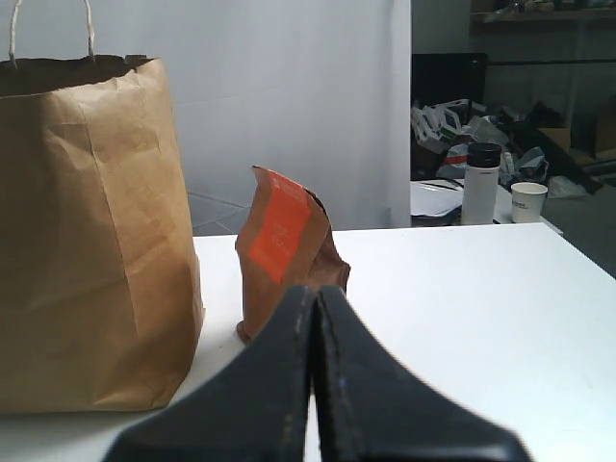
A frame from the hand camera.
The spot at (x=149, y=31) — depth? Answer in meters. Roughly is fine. 0.78 meters
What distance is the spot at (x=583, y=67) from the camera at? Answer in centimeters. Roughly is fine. 298 centimeters
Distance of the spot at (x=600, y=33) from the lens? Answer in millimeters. 2887 millimeters
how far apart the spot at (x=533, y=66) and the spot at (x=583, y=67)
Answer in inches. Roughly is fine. 11 inches
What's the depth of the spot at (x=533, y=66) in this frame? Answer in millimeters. 3088 millimeters
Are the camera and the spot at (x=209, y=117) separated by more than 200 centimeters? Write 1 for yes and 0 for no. 0
